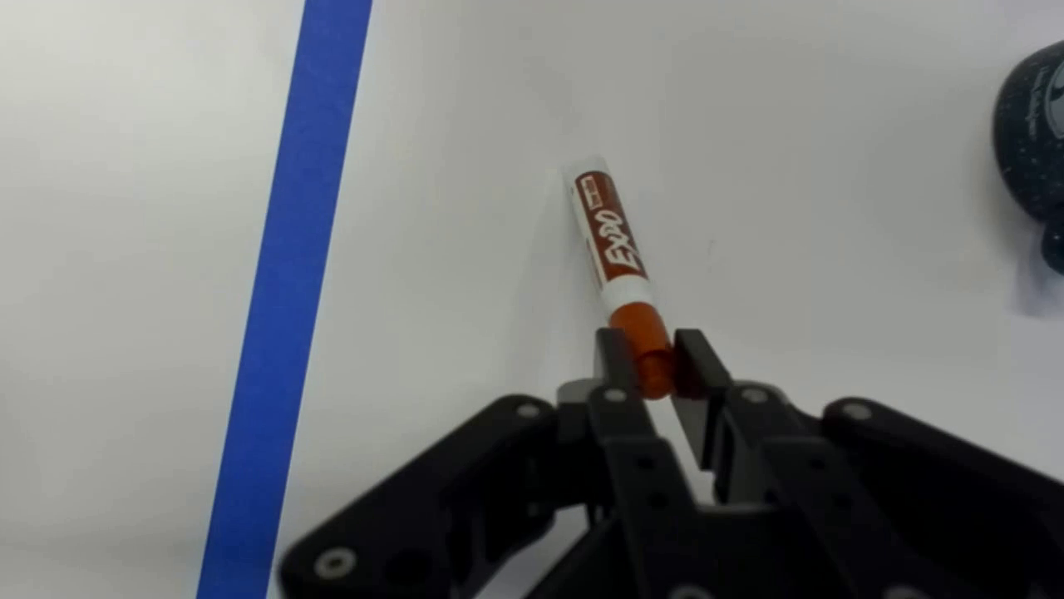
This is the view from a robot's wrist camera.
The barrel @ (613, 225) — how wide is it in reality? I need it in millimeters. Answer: 16 mm
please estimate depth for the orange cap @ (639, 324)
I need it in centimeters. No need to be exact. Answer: 18 cm
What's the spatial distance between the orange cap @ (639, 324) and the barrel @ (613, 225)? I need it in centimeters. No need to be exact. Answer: 5 cm
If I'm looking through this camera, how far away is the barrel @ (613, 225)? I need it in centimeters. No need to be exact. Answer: 21 cm
